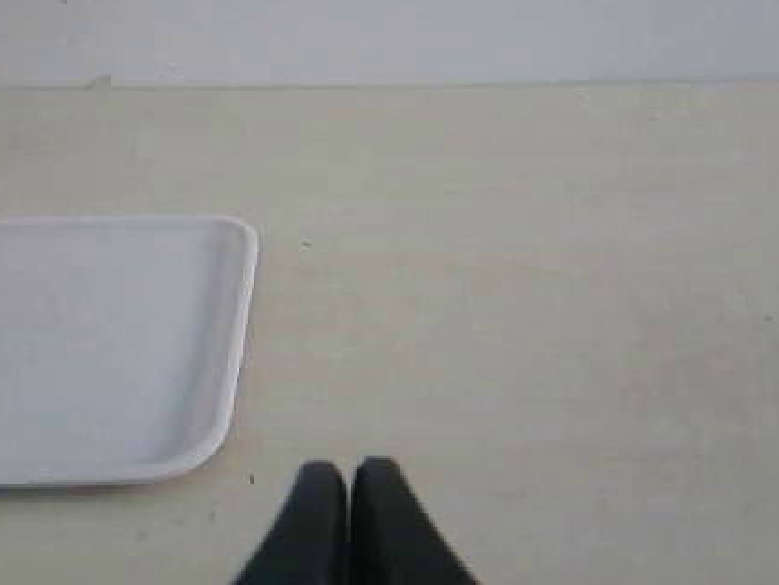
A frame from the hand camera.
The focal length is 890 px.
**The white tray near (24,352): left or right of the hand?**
Left.

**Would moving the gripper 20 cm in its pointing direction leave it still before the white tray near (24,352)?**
Yes.

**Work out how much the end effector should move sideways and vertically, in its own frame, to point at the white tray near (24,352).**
Left 15.1 cm; down 10.4 cm.

